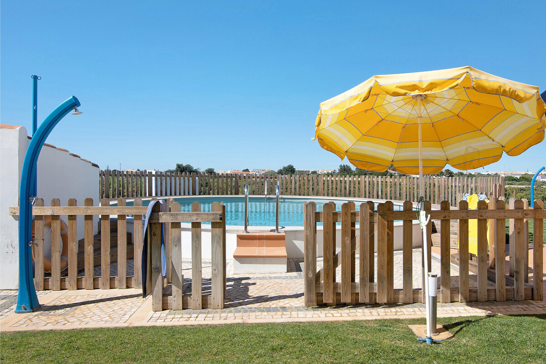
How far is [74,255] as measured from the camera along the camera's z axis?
4.27m

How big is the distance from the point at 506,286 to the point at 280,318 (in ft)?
9.97

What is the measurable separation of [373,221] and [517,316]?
1.84m

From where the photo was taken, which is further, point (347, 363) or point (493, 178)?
point (493, 178)

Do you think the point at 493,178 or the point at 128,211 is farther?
the point at 493,178

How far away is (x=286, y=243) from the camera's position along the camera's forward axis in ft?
19.9

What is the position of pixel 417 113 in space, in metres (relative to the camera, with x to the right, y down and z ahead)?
(1.88, -0.89, 3.92)

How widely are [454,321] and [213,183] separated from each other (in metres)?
16.4

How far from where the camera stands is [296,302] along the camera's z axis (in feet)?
12.7

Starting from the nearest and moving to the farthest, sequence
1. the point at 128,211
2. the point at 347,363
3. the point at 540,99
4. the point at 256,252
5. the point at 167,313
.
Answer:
the point at 347,363, the point at 540,99, the point at 167,313, the point at 128,211, the point at 256,252

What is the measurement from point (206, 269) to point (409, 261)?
3329 millimetres

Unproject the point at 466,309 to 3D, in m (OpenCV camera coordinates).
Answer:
(2.33, 1.53, 3.63)

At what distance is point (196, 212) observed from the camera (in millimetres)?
3605

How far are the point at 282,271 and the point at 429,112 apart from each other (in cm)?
336

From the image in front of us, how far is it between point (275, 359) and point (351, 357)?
62 cm

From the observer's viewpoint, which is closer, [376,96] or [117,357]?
[117,357]

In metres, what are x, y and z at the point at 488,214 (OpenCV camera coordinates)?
(2.67, 0.40, 3.74)

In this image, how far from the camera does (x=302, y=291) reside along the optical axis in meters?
4.28

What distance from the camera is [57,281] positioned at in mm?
4306

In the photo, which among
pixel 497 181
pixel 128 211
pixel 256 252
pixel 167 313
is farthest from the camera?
pixel 497 181

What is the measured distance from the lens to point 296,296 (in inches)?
162

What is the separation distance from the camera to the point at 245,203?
6.04m

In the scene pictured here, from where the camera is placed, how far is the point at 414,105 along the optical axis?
12.5 ft
